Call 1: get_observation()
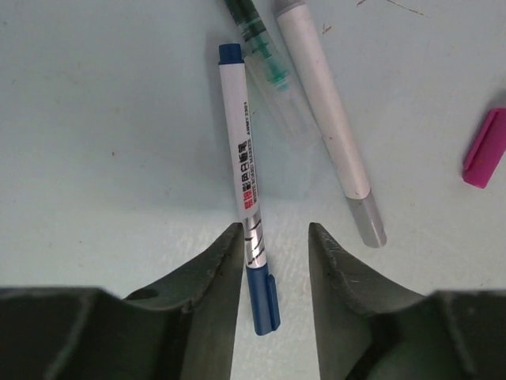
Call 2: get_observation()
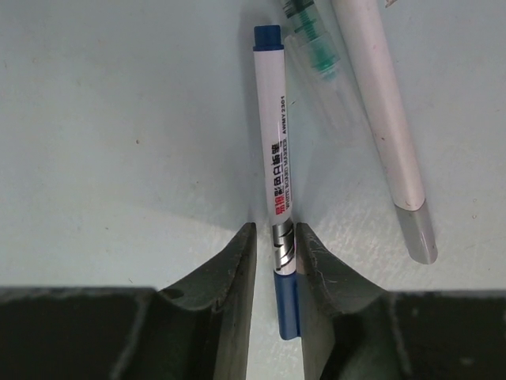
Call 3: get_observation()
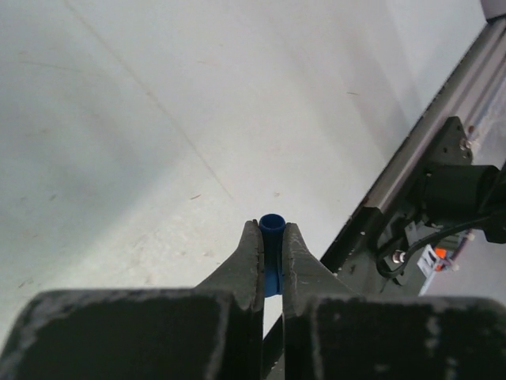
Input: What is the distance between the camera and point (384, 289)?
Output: 316 millimetres
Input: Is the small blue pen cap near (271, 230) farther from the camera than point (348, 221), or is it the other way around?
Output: point (348, 221)
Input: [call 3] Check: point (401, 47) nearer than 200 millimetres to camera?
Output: no
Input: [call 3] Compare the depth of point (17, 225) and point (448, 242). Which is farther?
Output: point (448, 242)
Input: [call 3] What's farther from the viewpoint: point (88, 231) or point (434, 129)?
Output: point (434, 129)
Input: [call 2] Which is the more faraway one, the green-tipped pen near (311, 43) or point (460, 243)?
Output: point (460, 243)
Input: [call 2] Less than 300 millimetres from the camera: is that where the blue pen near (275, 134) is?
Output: yes
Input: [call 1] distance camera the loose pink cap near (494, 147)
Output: 155 millimetres
